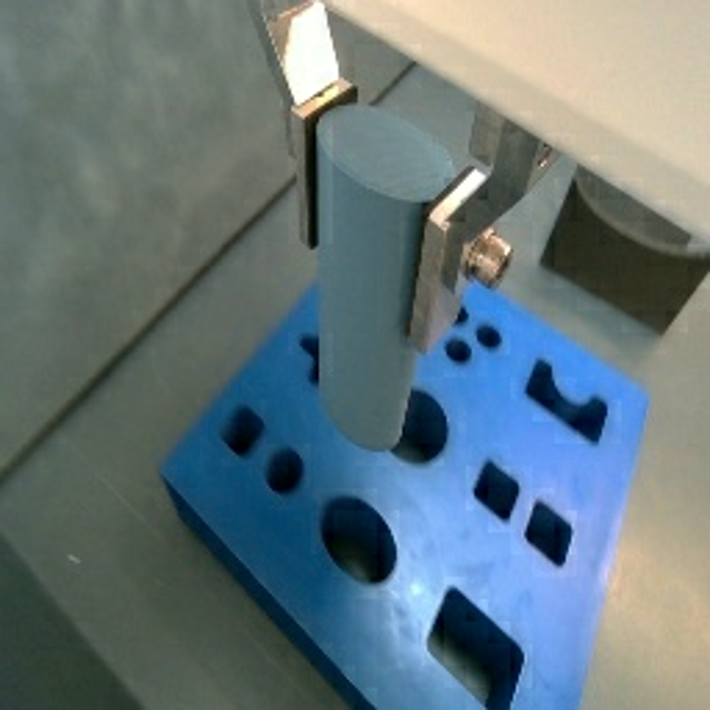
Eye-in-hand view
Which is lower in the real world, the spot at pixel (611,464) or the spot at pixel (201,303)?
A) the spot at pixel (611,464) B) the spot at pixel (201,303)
B)

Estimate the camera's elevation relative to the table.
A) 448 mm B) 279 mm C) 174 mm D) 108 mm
B)

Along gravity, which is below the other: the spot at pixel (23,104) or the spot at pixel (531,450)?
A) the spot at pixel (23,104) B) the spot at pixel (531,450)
B)

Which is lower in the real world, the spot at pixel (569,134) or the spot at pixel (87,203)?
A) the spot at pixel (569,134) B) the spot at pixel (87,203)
B)

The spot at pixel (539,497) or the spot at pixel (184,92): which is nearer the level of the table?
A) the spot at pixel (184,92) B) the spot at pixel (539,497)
B)

